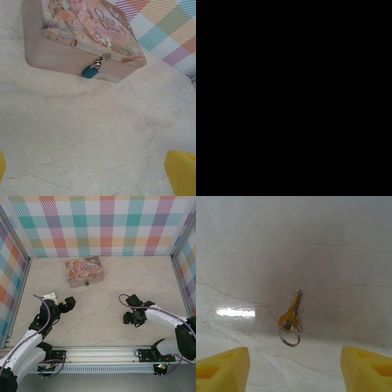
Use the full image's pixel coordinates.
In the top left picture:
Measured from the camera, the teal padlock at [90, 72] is 31.2 centimeters away.
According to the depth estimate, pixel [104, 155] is 28.3 centimeters from the camera.
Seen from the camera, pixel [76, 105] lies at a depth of 29.4 centimeters.
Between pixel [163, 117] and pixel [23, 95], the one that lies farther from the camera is pixel [163, 117].
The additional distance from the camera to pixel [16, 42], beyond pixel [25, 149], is 6.8 centimeters.
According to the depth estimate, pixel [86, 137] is 27.6 centimeters from the camera.
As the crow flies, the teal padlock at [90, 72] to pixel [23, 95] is 13.4 centimeters.
